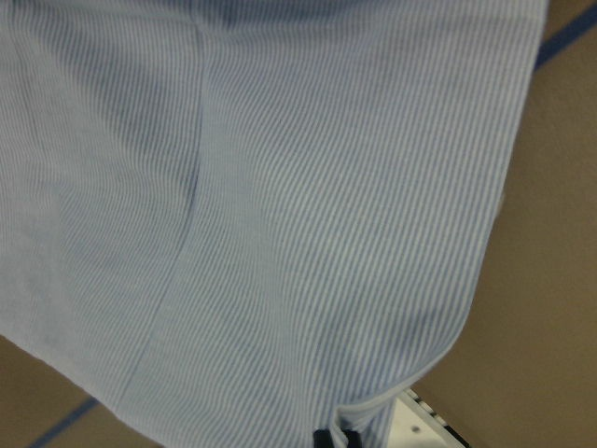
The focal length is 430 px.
Query: What distance is the surface at (13, 236) from the camera at? I need it in m.
Result: About 0.273 m
Query: What distance is the surface at (120, 169) from the camera at? I need it in m.
Result: About 0.241 m
Query: What distance is the surface at (578, 51) from the camera at? I need it in m.
Result: About 0.217 m
Query: What distance is the surface at (381, 413) from the camera at? I need it in m.
Result: About 0.165 m
Query: What distance is the surface at (15, 65) from the camera at? I need it in m.
Result: About 0.245 m
Query: What distance is the surface at (10, 111) from the camera at? I need it in m.
Result: About 0.255 m
